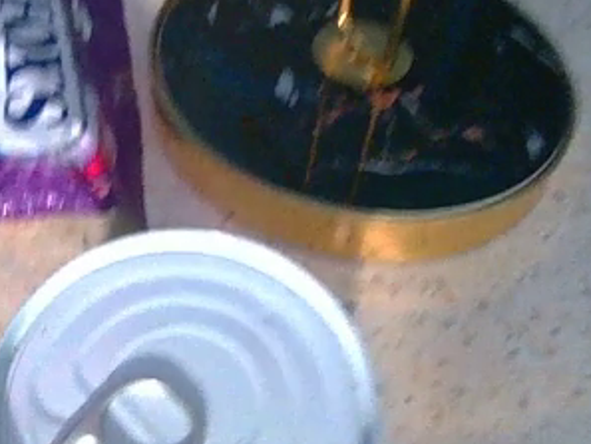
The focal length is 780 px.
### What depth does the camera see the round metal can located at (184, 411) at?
15.1 cm or so.

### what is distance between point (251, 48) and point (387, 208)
Straight line: 8.1 cm.

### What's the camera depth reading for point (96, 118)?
I'd estimate 24.1 cm.

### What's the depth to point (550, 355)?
Depth: 24.1 cm.

